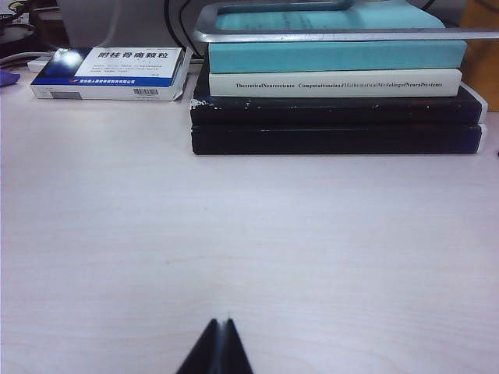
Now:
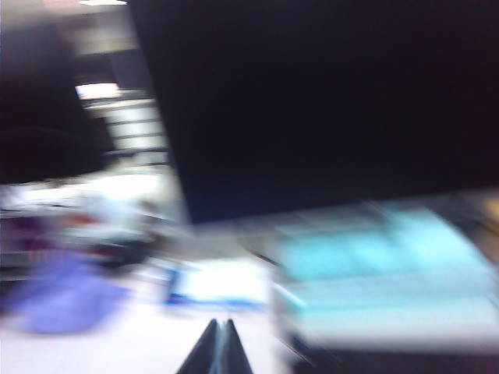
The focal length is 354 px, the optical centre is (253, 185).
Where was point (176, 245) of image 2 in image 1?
[70, 29]
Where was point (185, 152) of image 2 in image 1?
out of view
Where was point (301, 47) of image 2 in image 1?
out of view
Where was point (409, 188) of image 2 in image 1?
out of view
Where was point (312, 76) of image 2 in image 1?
out of view
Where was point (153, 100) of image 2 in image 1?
out of view
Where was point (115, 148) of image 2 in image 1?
out of view
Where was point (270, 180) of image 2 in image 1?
out of view
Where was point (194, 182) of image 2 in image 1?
out of view
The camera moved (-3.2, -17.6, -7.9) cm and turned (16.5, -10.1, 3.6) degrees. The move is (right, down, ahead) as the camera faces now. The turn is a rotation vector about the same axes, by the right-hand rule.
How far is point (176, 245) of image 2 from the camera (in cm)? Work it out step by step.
Same point in image 1: (70, 29)
Lens distortion: small
Corrected for the turn = (70, 29) rotated by (-16.5, 10.1, -3.6) degrees = (148, 154)
Disparity in y = 154 - 245 = -91 px
Pixels from centre = 154 - 185 = -31 px
Depth = (focal length * move down - pixels from centre * move ahead) / disparity = (354 * (-17.6) - (-31) * (-7.9)) / (-91) = (-6230.4 - 244.9) / (-91) = -6475.3 / (-91) = 71.2 cm
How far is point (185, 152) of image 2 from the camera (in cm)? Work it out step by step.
Same point in image 1: out of view, so can't triangulate
Depth by eye ~ 43.7 cm
